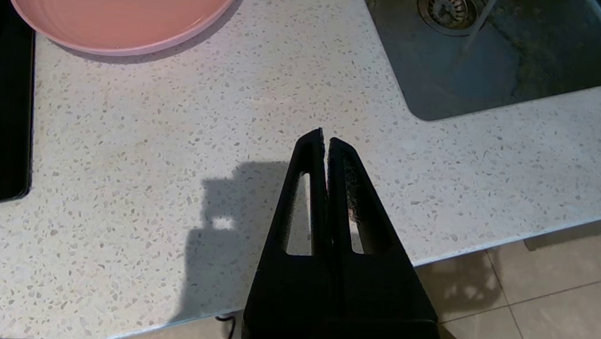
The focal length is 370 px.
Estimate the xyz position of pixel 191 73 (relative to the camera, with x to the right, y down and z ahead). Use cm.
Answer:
(-9.1, -8.0, 30.8)

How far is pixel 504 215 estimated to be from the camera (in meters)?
0.281

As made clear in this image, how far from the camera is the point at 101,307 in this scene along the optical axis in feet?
0.795

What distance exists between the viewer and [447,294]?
3.381 ft

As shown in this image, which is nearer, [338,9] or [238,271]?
[238,271]

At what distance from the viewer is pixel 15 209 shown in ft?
0.851

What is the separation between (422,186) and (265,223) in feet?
0.397

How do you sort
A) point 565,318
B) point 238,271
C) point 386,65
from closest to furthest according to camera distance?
point 238,271 → point 386,65 → point 565,318

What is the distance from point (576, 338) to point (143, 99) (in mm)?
1222

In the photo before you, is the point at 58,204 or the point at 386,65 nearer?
the point at 58,204

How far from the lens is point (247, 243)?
0.861 feet

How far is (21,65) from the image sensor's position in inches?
11.71

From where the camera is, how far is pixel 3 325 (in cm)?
23.5

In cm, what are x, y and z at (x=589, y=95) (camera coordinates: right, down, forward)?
(24.8, -6.4, 32.9)

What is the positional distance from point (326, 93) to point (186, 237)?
0.157 metres

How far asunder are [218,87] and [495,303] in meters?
1.019

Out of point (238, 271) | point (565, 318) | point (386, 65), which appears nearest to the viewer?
point (238, 271)

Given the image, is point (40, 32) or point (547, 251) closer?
point (40, 32)

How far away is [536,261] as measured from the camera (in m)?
1.078

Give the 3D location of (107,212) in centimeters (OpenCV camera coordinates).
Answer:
(-13.9, 3.1, 26.3)

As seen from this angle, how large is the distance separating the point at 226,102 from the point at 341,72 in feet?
0.327

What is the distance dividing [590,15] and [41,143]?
80.1 cm

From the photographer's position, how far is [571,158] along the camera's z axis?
302mm
